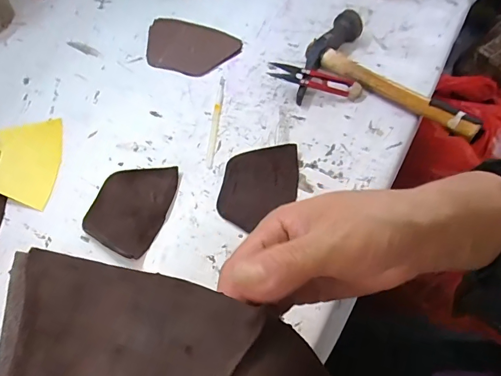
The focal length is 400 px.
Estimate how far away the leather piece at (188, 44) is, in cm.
48.7
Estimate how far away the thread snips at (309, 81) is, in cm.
43.4
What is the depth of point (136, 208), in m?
0.374
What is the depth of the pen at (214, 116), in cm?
43.1
